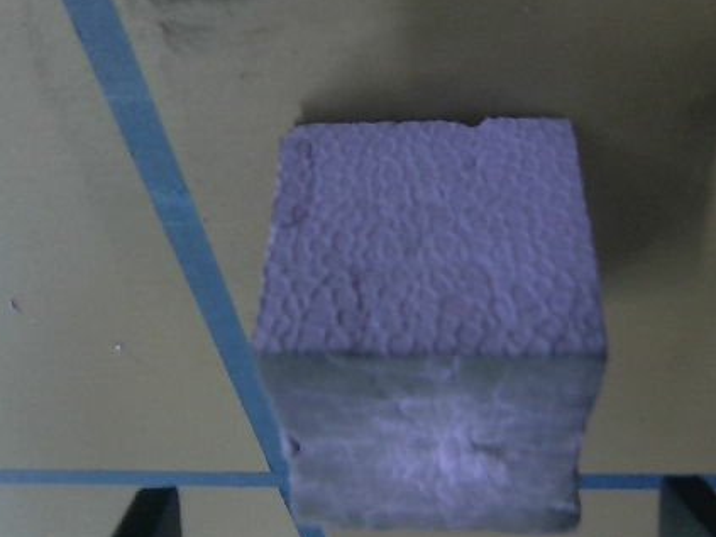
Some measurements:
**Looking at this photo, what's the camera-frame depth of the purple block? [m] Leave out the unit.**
0.126

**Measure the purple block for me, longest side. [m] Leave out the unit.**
0.083

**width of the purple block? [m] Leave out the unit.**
0.056

